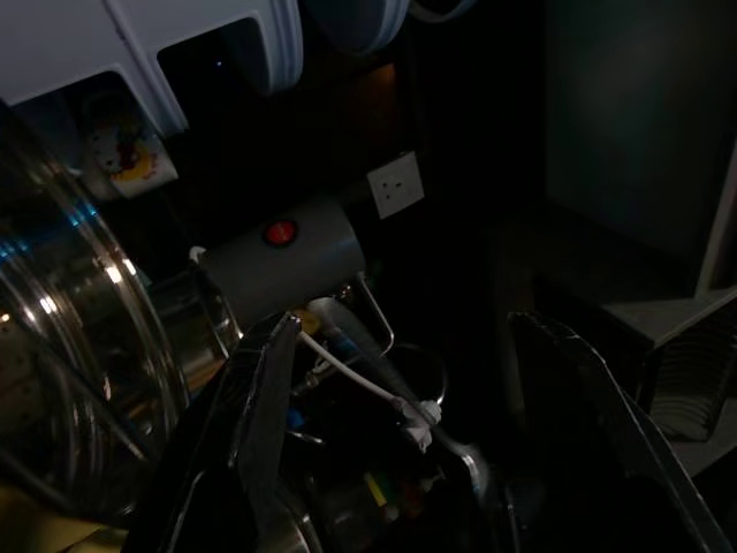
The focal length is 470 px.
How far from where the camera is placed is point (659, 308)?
0.620 m

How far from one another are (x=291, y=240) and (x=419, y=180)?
29.2 centimetres

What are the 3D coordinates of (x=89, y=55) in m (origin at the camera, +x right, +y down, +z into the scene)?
(-0.184, -0.140, 0.297)

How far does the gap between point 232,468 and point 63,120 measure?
1.717ft

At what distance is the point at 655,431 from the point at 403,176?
2.371 feet

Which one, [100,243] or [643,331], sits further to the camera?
[643,331]

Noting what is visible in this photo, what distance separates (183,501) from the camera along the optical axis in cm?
6.2

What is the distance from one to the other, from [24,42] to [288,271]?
0.347 m

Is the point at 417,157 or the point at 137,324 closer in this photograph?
the point at 137,324

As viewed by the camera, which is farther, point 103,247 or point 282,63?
point 282,63

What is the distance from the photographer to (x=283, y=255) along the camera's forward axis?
57.8 cm

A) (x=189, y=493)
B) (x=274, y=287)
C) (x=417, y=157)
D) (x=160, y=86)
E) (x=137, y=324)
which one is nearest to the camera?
(x=189, y=493)

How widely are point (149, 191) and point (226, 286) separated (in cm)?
14.8

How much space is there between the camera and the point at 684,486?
0.062 meters

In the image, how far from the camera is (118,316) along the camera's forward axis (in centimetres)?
24.2

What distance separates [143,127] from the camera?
1.535 ft

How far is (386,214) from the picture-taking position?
0.789 m

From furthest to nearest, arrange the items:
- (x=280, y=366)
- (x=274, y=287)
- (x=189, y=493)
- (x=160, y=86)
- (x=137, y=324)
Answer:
(x=274, y=287), (x=160, y=86), (x=137, y=324), (x=280, y=366), (x=189, y=493)

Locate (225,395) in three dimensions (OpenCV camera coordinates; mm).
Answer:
(-25, 20, 77)

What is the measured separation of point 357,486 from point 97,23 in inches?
37.40

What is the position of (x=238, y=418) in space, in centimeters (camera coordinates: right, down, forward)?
(-2.1, 2.3, 7.2)

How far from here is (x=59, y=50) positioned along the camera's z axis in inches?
11.35

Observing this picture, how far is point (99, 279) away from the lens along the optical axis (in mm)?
242
